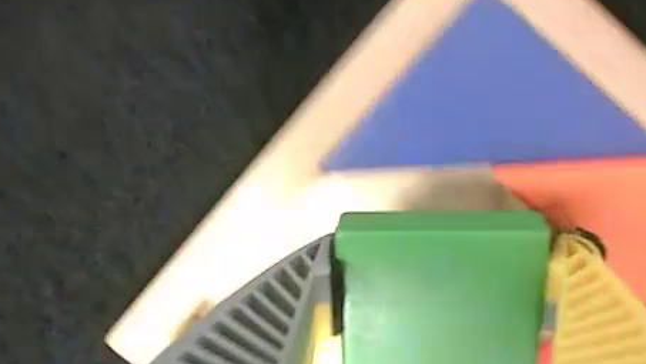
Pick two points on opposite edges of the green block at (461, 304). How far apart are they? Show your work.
Actual size: about 3.5 cm
Edge pixels: (344, 304), (544, 304)
Size in the image = 544 - 344 = 200 px
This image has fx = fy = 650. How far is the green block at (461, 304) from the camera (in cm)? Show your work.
Depth = focal length * actual size / size in the image = 650 * 3.5 / 200 = 11.4 cm
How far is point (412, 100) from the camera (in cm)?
12.2
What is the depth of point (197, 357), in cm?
9.2
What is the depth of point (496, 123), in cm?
12.3
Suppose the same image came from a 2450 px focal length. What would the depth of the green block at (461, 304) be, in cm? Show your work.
Depth = focal length * actual size / size in the image = 2450 * 3.5 / 200 = 42.9 cm
